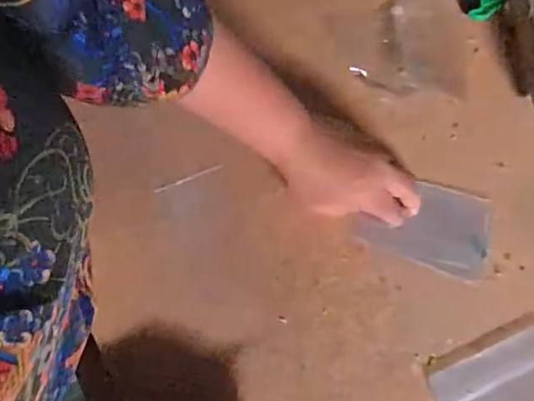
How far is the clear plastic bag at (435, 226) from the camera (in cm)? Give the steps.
Edges: (356, 222), (485, 266)
Physical span ≈ 12.1 cm
Span in the image = sqrt((485 - 356)^2 + (266 - 222)^2) = 136 px
Focal length ≈ 540 px
Distance from the camera = focal length * physical span / span in the image = 540 * 12.1 / 136 = 48.0 cm
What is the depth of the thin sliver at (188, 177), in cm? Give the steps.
Edges: (154, 193), (223, 167)
Physical span ≈ 6.5 cm
Span in the image = sqrt((223 - 154)^2 + (193 - 167)^2) = 74 px
Distance from the camera = focal length * physical span / span in the image = 540 * 6.5 / 74 = 47.4 cm
